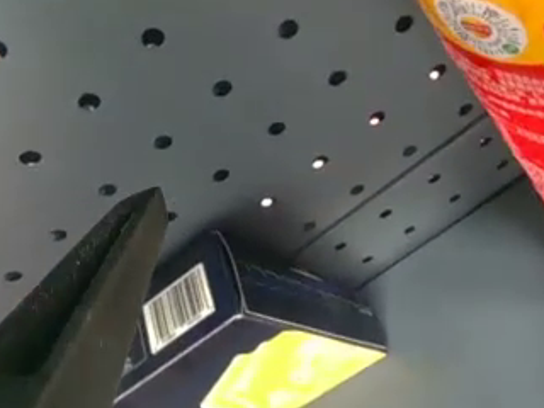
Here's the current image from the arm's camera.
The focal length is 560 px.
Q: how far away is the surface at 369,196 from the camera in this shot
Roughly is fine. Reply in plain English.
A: The depth is 0.21 meters.
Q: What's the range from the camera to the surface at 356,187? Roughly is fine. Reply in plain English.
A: The surface at 356,187 sits about 0.21 meters away.
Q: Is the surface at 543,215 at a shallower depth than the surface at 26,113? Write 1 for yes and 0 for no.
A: 0
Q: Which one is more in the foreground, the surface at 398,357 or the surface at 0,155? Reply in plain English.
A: The surface at 0,155 is closest.
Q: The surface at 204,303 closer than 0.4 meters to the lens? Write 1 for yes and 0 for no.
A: 1
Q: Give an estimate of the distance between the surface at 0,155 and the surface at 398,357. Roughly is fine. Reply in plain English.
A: My estimate is 0.18 meters.
